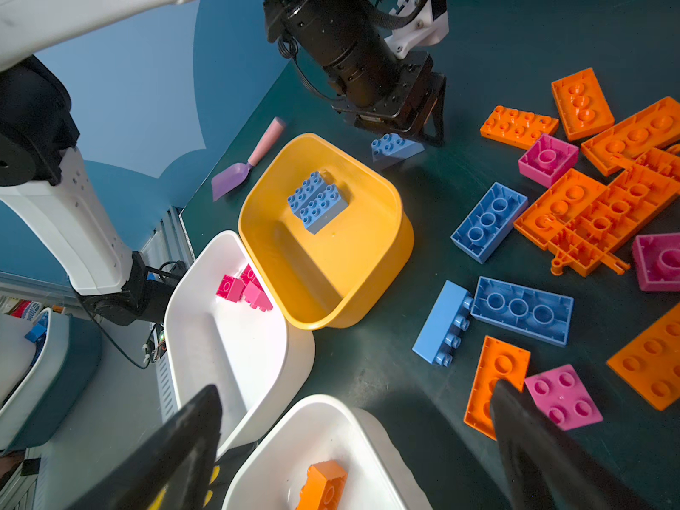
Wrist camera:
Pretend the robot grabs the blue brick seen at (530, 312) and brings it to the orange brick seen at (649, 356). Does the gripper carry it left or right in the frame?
Right.
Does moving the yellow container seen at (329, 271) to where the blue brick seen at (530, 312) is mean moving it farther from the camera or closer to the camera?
Closer.
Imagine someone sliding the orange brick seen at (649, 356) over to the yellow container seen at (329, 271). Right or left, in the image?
Left.
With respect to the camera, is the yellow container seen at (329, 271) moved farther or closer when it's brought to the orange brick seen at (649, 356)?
Closer.
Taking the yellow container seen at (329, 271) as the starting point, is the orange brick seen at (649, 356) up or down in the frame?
Down.
